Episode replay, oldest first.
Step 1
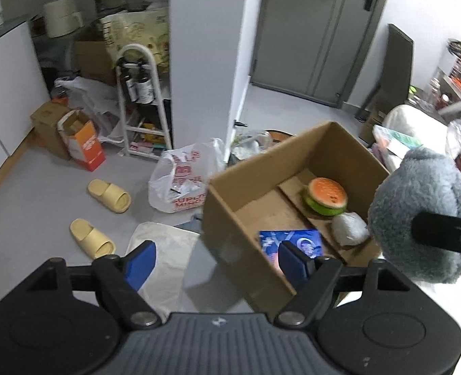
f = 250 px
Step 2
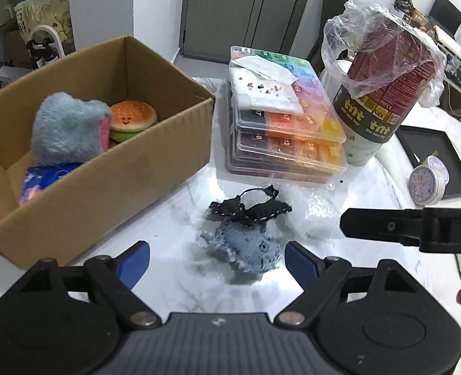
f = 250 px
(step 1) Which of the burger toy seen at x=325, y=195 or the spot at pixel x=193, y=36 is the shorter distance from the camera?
burger toy seen at x=325, y=195
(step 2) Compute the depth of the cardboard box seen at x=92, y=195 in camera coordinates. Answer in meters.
0.148
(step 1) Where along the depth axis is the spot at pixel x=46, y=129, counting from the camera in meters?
1.010
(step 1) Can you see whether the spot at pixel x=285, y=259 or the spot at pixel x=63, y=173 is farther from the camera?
spot at pixel x=63, y=173
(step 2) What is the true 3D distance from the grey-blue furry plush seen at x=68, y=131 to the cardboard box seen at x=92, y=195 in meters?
0.070
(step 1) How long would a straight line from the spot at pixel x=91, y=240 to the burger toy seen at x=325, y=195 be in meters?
0.915
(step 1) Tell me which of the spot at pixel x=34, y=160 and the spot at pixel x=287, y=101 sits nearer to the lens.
spot at pixel x=34, y=160
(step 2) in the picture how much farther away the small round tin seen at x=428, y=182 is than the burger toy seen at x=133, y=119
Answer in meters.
0.398
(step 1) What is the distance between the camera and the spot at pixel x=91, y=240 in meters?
0.886
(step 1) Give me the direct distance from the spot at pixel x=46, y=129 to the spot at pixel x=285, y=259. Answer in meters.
1.346
